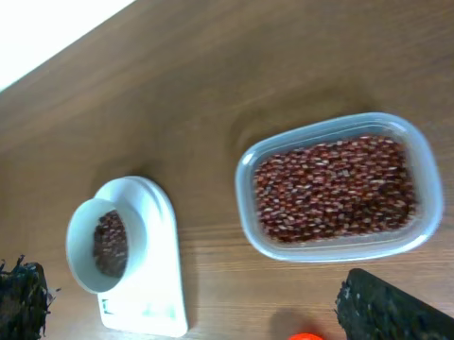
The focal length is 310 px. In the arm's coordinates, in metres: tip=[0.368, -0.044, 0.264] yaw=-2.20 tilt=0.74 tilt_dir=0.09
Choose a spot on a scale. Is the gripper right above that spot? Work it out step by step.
Scale: pixel (142, 306)
Going straight down, the gripper lands at: (323, 229)
Gap right in the image ≈ -0.247 m
Gap up in the image ≈ -0.123 m
Image right, in the arm's axes = (cos(yaw), sin(yaw)) = (cos(-2.20), sin(-2.20)) = (-0.589, -0.808)
Image up, in the arm's axes = (-sin(yaw), cos(yaw)) = (0.808, -0.589)
Move = gap right × image right + gap up × image up = -0.247 × (-0.589, -0.808) + (-0.123) × (0.808, -0.589) = (0.046, 0.272) m
Target = tip + move = (0.368, -0.044) + (0.046, 0.272) = (0.414, 0.228) m
Length of the move = √(0.046² + 0.272²) = 0.276 m
Lined up (within 0.02 m)? 0.276 ≥ 0.02, so no
